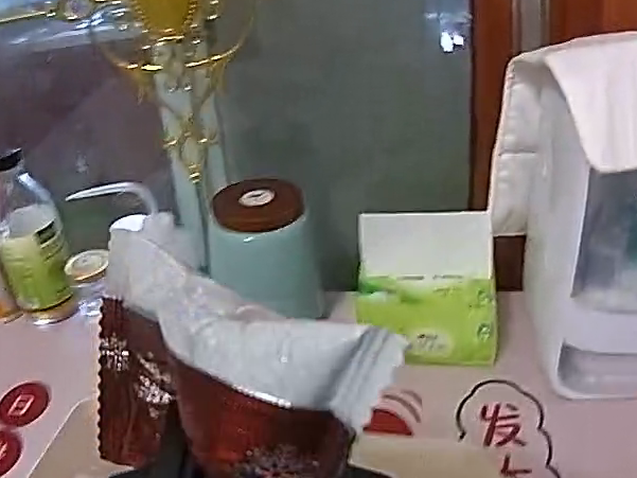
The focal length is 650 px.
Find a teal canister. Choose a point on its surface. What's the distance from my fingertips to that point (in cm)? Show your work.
Where the fingertips would meet: at (251, 428), depth ≈ 12.9 cm
Teal canister: at (258, 220), depth ≈ 58.7 cm
Ahead = object depth − fingertip depth = 58.7 − 12.9 = 45.8 cm
Right of the fingertips ≈ 1.0 cm
Down from the fingertips ≈ -6.2 cm
Straight-line distance = √(ahead² + right² + down²) = √(45.8² + 1.0² + (-6.2)²) = 46.2 cm
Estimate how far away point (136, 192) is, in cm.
71.3
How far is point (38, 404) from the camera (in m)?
0.595
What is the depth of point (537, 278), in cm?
53.4
